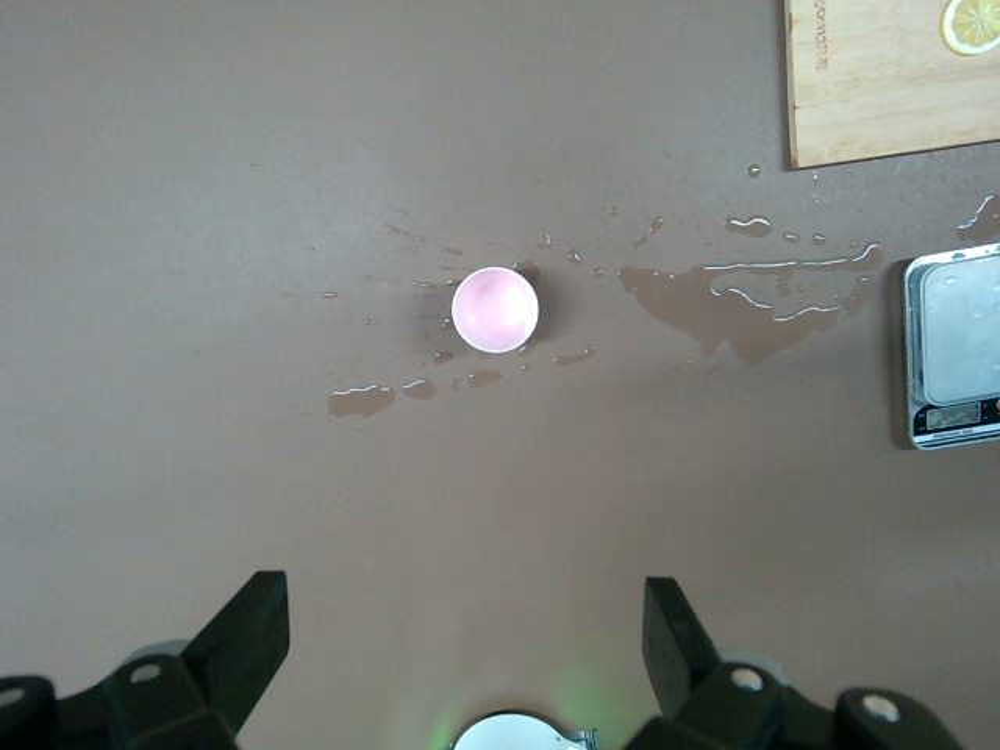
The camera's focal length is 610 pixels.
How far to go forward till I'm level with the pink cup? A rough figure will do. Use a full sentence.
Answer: The axial distance from the jaws to the pink cup is 44 centimetres.
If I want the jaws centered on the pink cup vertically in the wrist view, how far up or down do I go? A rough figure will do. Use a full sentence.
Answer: The up/down offset of the pink cup from the tool axis, in the gripper frame, is 10 centimetres up.
